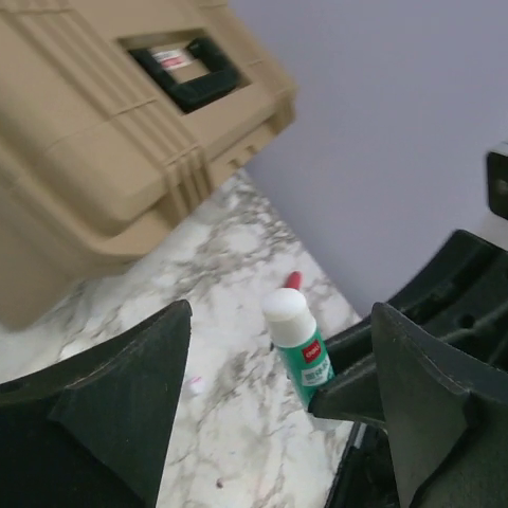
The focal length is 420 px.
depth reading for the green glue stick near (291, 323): 162 millimeters
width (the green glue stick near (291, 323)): 19 millimeters
